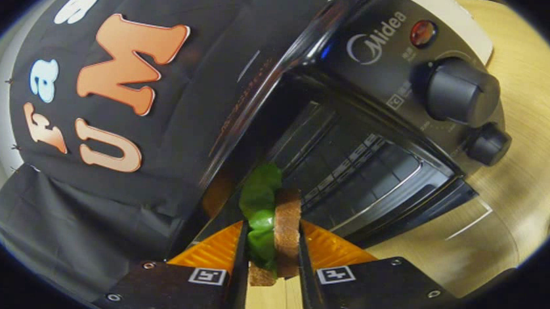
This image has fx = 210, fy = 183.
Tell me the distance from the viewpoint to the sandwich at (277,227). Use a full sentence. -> The distance from the camera to the sandwich at (277,227) is 11.5 cm.
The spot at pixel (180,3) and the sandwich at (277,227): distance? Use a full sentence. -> The spot at pixel (180,3) and the sandwich at (277,227) sit about 52.6 cm from each other.
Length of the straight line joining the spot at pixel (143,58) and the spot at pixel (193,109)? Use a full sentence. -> Taking depth into account, the spot at pixel (143,58) and the spot at pixel (193,109) are 21.4 cm apart.
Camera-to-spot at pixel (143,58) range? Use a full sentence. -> The distance from the camera to the spot at pixel (143,58) comes out to 39.8 cm.
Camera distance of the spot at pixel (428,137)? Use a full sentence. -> From where the picture was taken, the spot at pixel (428,137) is about 10.3 cm away.
